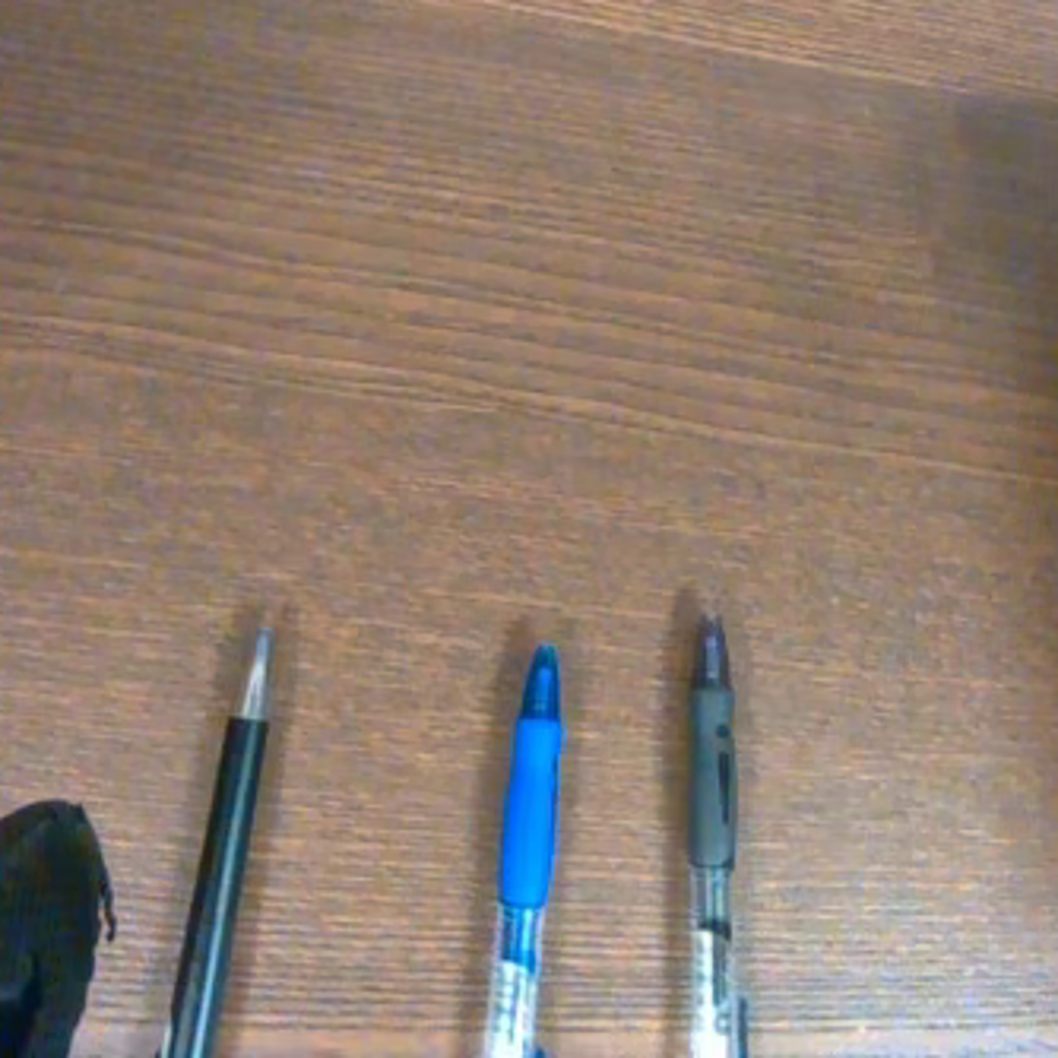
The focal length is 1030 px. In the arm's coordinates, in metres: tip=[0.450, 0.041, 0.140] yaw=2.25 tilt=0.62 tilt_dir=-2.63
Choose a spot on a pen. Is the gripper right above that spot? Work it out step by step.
Pen: at (536, 730)
Spot straight below the gripper: (537, 734)
Offset right in the image ≈ -0.001 m
Offset up in the image ≈ 0.001 m
Image right, in the arm's axes = (cos(yaw), sin(yaw)) = (cos(2.25), sin(2.25)) = (-0.628, 0.778)
Image up, in the arm's axes = (-sin(yaw), cos(yaw)) = (-0.778, -0.628)
Move = offset right · image right + offset up · image up = -0.001 · (-0.628, 0.778) + 0.001 · (-0.778, -0.628) = (0.000, -0.001) m
New position = tip + move = (0.450, 0.041) + (0.000, -0.001) = (0.450, 0.040) m
Length of the move = √(0.000² + (-0.001)²) = 0.001 m
Lined up (within 0.02 m)? 0.001 < 0.02, so yes
